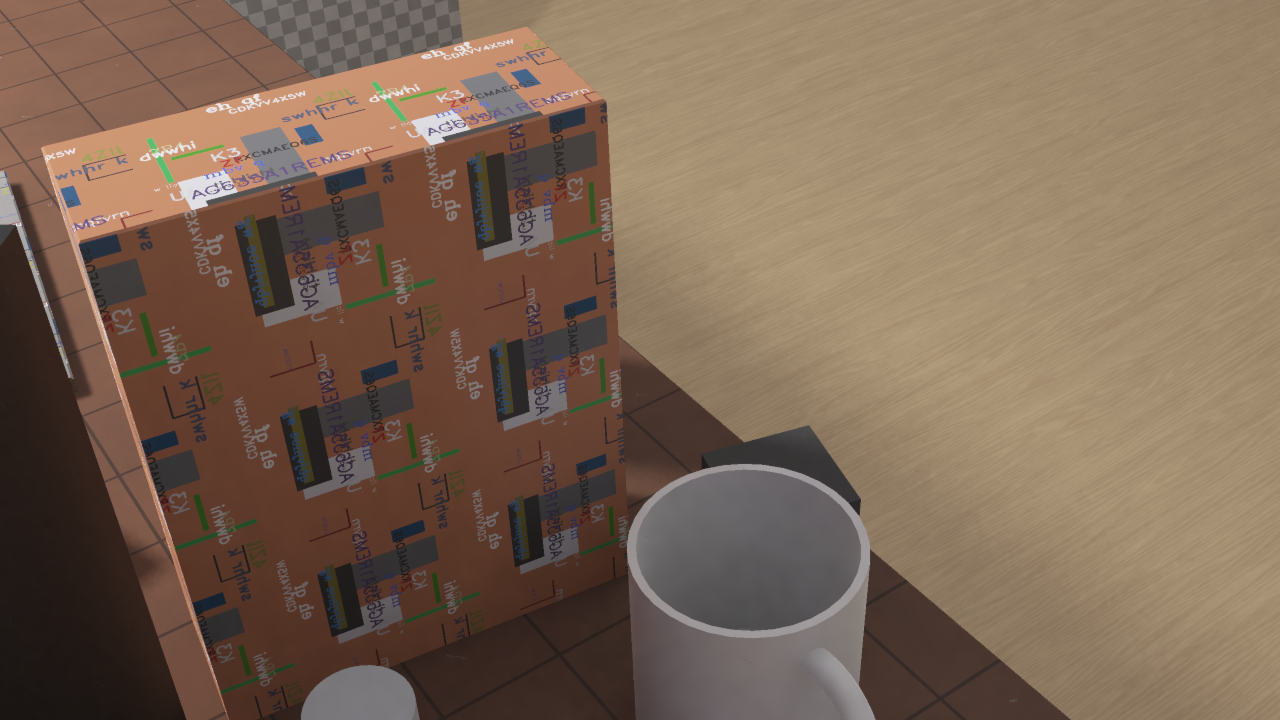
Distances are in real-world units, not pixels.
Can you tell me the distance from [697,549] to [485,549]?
0.080 meters

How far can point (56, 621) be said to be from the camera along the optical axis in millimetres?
442

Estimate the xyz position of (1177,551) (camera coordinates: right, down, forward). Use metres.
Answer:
(0.596, 0.212, 1.649)

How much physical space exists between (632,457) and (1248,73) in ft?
7.181

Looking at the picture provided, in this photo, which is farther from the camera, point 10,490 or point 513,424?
point 513,424

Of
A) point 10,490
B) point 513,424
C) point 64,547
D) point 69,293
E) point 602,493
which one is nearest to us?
point 10,490

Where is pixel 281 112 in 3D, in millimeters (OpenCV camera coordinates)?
(-113, -78, 470)

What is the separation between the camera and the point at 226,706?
1.767 ft

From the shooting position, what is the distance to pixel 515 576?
57.2 cm

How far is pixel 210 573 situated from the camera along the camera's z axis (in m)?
0.501

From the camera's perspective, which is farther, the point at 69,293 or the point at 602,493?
the point at 69,293

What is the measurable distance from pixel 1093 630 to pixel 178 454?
50.58 inches

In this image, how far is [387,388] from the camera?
1.617 ft

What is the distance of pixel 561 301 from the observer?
50.7 centimetres

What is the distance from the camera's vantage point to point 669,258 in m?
2.134

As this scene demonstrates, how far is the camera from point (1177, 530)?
1675mm

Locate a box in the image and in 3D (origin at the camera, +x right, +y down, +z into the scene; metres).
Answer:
(365, 353), at (-0.089, -0.002, 0.481)

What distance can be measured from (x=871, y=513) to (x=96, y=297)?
1367 millimetres
